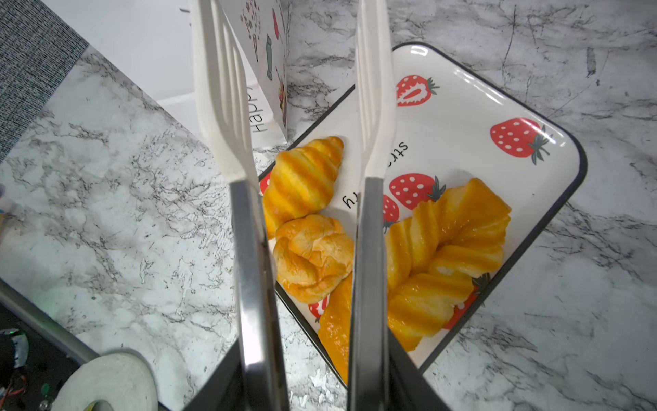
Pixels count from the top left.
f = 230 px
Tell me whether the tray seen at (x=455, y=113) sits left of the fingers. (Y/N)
N.
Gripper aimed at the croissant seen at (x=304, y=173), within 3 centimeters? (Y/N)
Y.
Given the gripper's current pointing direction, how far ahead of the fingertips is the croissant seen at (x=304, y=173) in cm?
17.7 centimeters.
